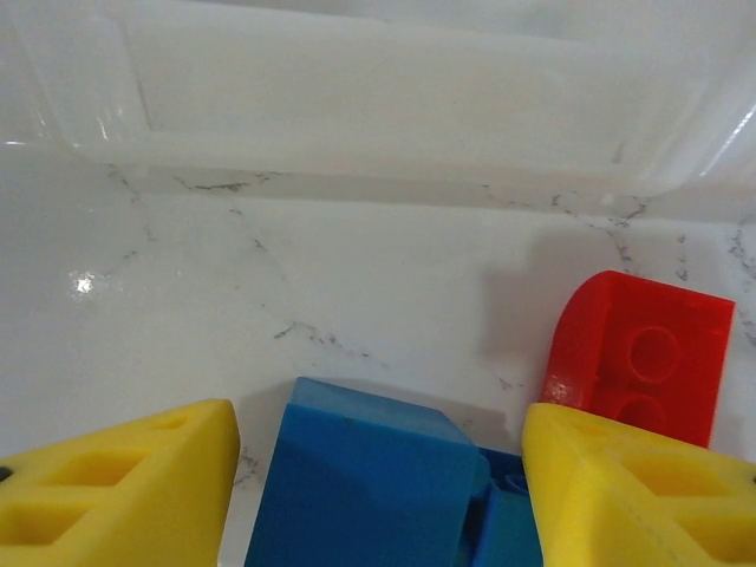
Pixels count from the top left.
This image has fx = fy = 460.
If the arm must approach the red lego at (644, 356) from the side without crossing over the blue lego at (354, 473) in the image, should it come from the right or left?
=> right
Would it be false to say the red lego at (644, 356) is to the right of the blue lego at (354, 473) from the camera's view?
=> no
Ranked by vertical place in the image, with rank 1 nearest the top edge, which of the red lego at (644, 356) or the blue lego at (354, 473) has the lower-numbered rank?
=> the red lego
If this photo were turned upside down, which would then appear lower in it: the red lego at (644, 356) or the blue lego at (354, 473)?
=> the red lego
